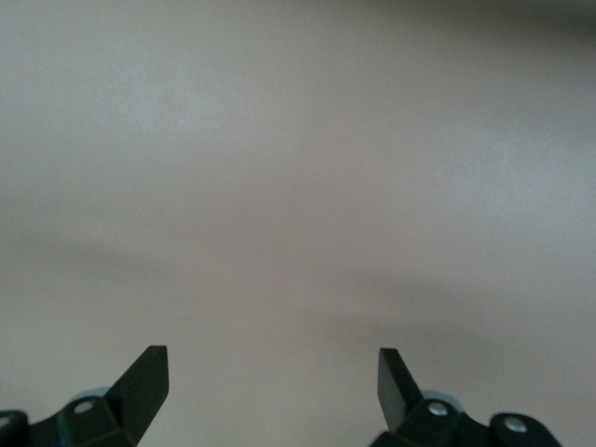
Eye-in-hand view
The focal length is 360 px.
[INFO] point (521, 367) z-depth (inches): 23
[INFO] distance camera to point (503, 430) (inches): 4
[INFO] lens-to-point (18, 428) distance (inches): 4
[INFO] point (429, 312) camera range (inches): 22
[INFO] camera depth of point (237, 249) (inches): 22
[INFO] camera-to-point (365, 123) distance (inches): 21
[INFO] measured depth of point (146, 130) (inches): 21
